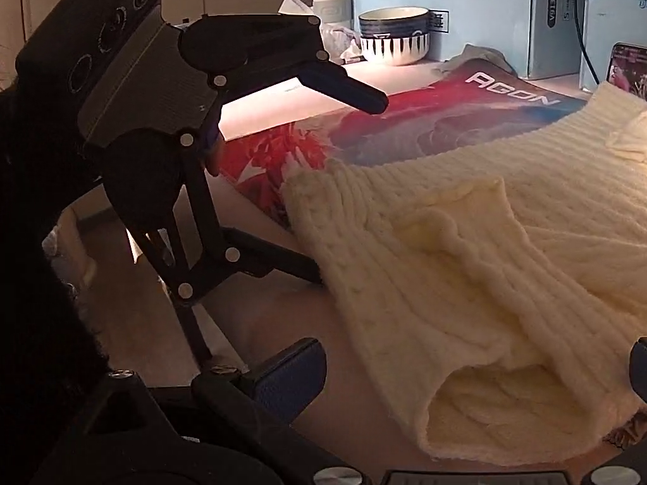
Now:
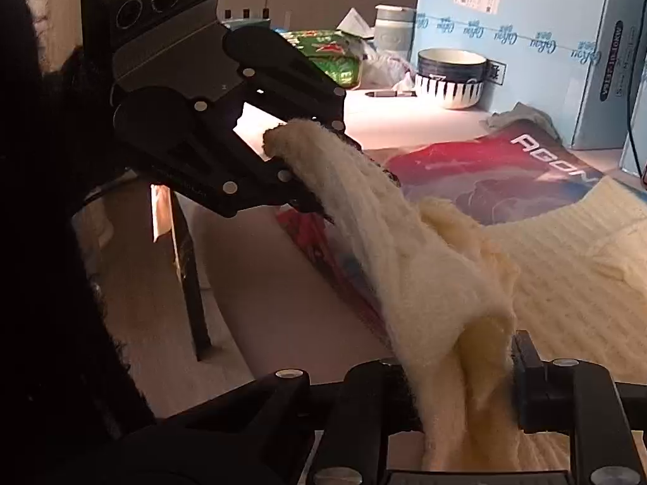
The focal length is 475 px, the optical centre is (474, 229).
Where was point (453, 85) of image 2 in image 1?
[399, 40]
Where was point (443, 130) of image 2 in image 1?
[396, 83]
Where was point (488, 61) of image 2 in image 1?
[430, 12]
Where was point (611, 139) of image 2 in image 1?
[566, 63]
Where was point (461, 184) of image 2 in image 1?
[420, 125]
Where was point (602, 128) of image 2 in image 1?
[556, 54]
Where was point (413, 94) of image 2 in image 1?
[362, 58]
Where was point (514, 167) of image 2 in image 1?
[472, 103]
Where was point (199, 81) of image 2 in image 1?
moved
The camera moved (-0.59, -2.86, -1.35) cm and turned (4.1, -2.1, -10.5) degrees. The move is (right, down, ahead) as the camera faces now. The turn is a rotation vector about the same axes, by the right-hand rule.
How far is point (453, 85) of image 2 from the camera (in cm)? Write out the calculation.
Same point in image 1: (399, 40)
Lens distortion: too large to triangulate
Depth by eye: about 69.2 cm
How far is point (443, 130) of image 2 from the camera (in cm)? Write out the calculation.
Same point in image 1: (396, 83)
Lens distortion: too large to triangulate
Depth by eye: about 61.2 cm
